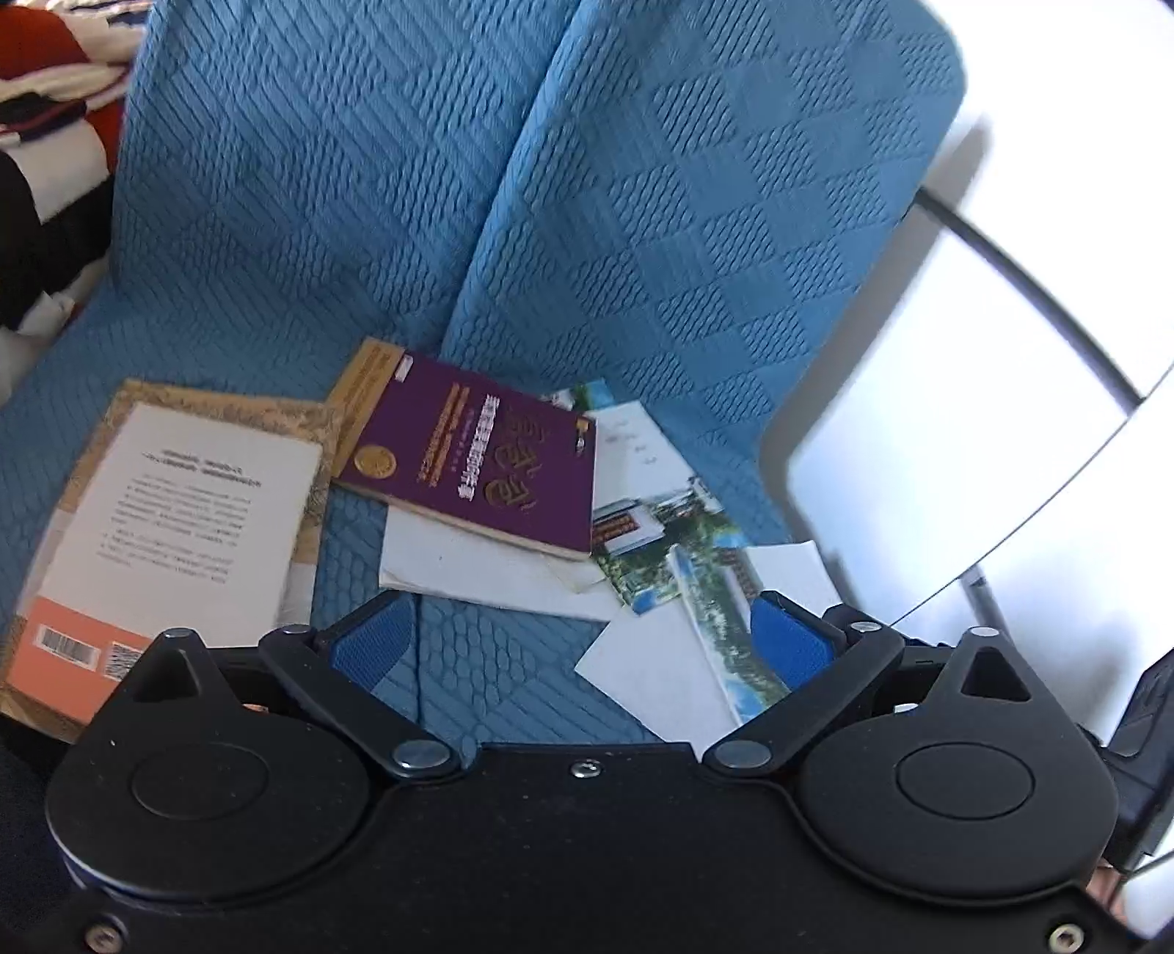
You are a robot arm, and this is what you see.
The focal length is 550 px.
[request] Pushing it away from the image centre, which direction does the tan book at pixel (263, 412) go: right or left?
[reply] left
[request] For a narrow frame that holds only half the photo, right or left, which half should go in so the tan book at pixel (263, 412) is excluded?
[reply] right
